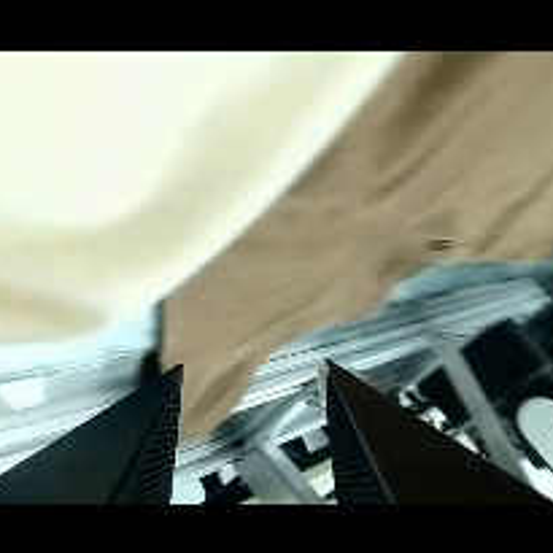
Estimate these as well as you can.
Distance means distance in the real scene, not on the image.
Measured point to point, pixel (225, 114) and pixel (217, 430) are 0.395m apart.
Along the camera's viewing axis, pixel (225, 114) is 0.202m out.
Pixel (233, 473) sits 0.617m from the camera.
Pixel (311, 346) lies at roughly 0.482m from the camera.
